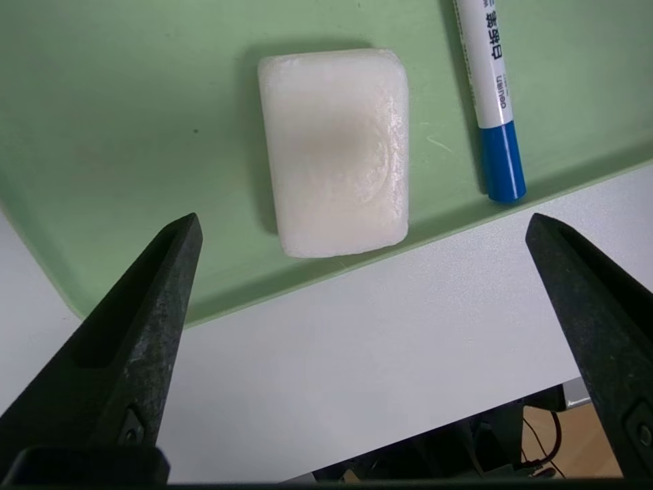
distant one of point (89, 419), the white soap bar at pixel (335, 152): The white soap bar at pixel (335, 152).
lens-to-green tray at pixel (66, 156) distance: 19.4 cm.
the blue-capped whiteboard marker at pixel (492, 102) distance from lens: 19.3 cm.
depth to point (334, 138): 17.9 cm.
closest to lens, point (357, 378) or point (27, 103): Point (27, 103).
